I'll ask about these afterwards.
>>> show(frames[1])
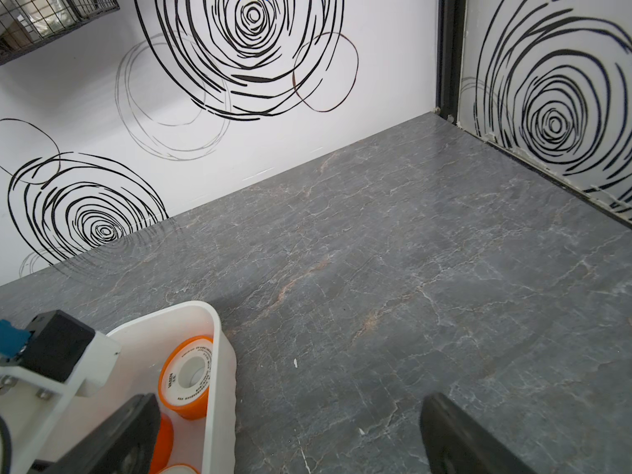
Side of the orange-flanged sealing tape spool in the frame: left.
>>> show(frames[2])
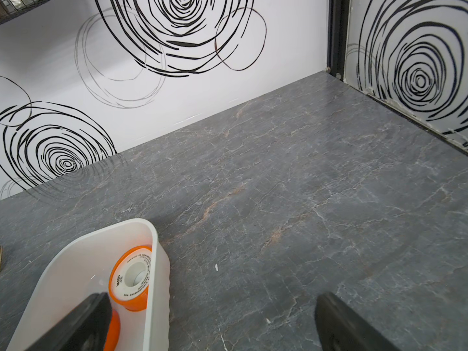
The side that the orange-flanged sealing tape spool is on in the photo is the left.
